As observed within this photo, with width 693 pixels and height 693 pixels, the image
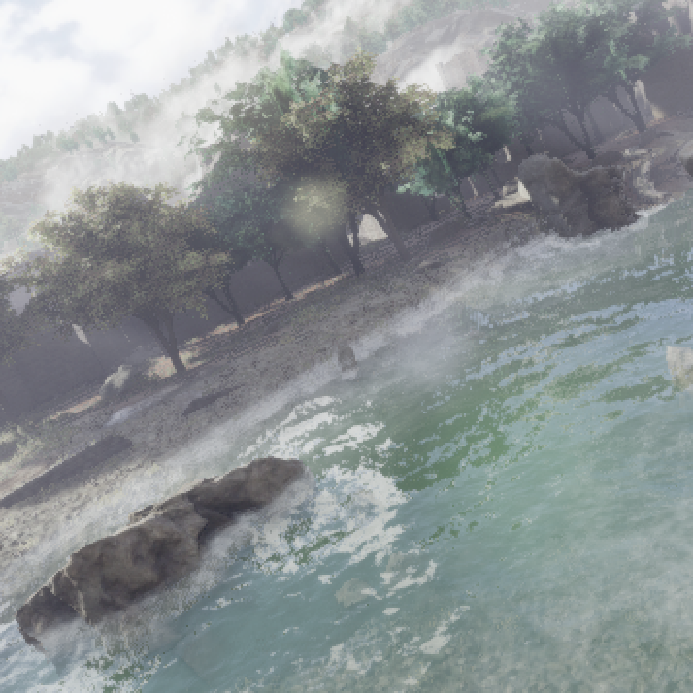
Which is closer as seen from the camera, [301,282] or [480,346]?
[480,346]

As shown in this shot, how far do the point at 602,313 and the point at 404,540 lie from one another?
11882 millimetres

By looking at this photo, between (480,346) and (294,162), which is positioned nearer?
(480,346)

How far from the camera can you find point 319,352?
24537 mm

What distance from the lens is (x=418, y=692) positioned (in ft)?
29.2

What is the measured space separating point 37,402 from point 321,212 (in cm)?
1898

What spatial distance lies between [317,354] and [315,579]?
41.2 ft

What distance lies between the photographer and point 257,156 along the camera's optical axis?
32187 mm

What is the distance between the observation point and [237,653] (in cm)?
1151

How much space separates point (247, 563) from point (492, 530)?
5.06 m

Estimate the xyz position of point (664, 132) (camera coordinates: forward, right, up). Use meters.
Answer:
(45.12, 24.39, 16.39)

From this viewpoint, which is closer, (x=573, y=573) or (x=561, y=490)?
(x=573, y=573)

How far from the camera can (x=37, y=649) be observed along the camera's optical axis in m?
14.4

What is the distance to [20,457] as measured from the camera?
75.4 feet

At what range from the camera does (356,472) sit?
52.5 feet

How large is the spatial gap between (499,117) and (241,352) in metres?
24.5

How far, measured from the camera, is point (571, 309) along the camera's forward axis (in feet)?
70.0

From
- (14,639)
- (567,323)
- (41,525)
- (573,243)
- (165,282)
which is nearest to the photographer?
(14,639)

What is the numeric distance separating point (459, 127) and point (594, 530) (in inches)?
1172

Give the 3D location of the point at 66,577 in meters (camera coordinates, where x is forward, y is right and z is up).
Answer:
(11.84, -4.96, -4.02)

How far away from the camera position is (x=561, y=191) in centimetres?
3422

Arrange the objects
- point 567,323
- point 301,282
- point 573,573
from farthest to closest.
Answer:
point 301,282, point 567,323, point 573,573

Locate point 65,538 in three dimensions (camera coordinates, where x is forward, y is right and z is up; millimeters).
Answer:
(17610, -7484, -4999)
